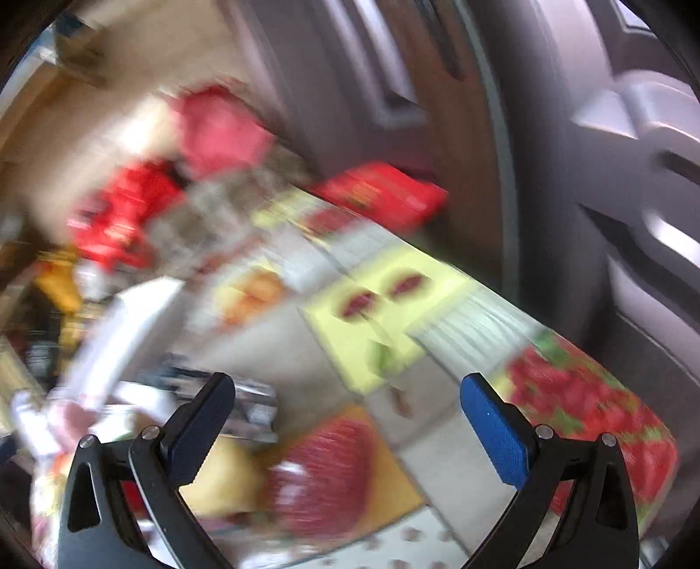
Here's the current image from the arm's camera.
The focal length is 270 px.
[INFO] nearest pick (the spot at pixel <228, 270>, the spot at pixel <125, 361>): The spot at pixel <125, 361>.
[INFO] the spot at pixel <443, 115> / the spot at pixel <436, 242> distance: 431 mm.
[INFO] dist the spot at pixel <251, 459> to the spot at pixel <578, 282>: 464 mm.
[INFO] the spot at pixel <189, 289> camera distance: 420 mm.
